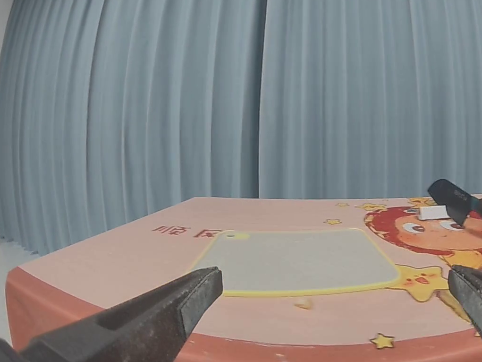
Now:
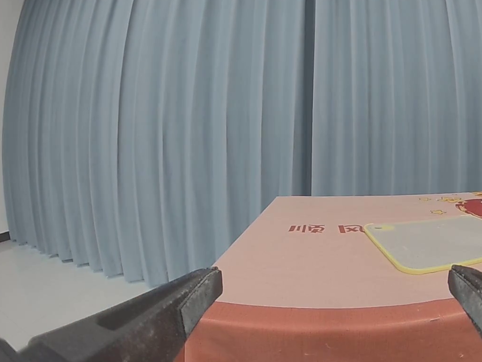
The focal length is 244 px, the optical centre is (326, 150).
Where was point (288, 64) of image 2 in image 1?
[238, 63]
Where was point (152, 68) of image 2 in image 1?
[116, 70]
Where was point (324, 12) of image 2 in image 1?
[277, 9]
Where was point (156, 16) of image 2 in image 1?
[123, 19]
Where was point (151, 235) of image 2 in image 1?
hidden
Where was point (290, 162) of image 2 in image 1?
[238, 163]
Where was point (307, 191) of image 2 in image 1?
[256, 192]
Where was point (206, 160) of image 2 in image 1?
[162, 160]
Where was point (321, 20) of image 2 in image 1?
[273, 17]
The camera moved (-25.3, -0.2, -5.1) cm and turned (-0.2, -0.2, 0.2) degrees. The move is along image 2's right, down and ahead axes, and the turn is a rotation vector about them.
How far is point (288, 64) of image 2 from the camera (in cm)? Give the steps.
Match in image 1: (238, 63)
Lens distortion: too large to triangulate
Depth ≈ 123.5 cm
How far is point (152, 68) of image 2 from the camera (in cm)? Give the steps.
Match in image 1: (116, 70)
Lens distortion: too large to triangulate
Depth ≈ 125.1 cm
